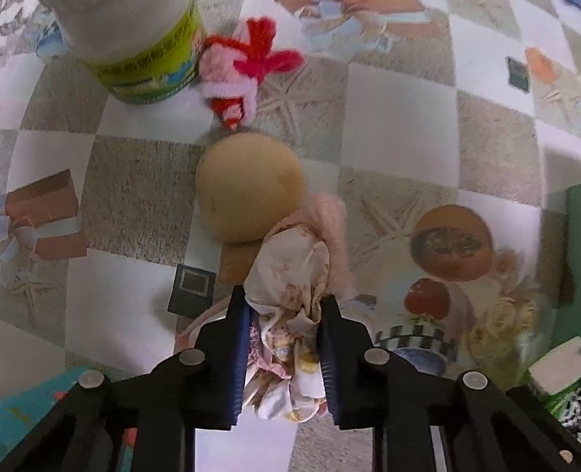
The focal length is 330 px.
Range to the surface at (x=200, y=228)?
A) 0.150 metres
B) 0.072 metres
A
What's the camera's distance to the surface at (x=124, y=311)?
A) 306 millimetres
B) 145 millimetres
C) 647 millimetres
B
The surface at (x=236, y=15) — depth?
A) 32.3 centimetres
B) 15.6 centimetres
B
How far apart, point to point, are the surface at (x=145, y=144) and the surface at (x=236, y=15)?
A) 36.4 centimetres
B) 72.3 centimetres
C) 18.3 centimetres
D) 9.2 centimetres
D
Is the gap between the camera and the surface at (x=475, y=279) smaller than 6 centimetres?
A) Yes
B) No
B
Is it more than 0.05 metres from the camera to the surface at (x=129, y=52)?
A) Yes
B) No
A
